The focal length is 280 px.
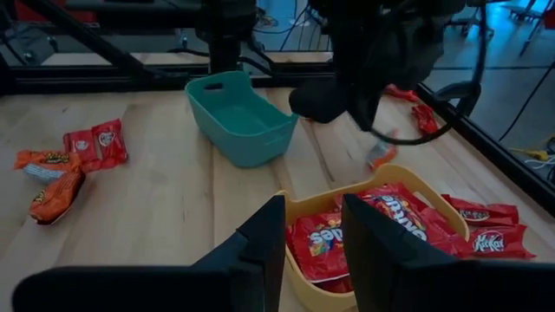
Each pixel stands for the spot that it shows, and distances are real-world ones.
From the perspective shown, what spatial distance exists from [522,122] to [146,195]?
109.70 inches

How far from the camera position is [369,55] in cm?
28.2

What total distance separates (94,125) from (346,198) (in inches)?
16.99

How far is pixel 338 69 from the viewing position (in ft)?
1.03

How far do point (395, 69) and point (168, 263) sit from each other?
28.2 centimetres

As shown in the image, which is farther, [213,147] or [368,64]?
[213,147]

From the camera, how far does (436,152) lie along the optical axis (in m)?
0.41

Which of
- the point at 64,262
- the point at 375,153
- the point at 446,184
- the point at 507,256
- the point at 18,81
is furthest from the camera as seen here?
the point at 18,81

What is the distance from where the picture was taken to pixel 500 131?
2.07m

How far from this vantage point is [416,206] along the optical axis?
247 mm

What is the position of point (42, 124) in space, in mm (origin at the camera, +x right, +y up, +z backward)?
(-342, 48, -403)

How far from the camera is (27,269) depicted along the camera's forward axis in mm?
242

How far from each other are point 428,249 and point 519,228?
31.8 centimetres

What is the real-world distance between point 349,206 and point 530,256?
1.007 ft

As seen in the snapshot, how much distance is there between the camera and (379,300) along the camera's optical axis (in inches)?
2.75

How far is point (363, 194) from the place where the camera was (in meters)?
0.26

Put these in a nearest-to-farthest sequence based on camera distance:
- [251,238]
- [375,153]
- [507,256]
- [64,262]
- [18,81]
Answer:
1. [251,238]
2. [64,262]
3. [507,256]
4. [375,153]
5. [18,81]

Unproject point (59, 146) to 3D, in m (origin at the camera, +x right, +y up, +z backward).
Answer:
(-0.291, 0.015, -0.369)

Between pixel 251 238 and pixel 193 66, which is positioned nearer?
pixel 251 238

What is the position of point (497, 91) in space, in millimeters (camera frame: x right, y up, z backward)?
(2043, 623, -2631)

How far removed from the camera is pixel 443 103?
49.2 cm

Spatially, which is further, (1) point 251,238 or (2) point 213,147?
(2) point 213,147

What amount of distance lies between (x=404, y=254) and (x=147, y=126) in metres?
0.42
